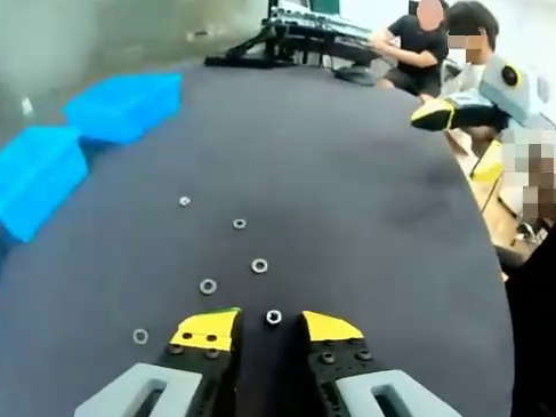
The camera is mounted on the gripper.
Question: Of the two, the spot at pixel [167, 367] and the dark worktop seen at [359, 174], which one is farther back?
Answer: the dark worktop seen at [359, 174]

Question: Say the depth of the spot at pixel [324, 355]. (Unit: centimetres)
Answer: roughly 7.1 centimetres

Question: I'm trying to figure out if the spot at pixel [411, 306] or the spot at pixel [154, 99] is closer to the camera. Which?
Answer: the spot at pixel [411, 306]

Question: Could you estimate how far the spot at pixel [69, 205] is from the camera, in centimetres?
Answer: roughly 16.8 centimetres

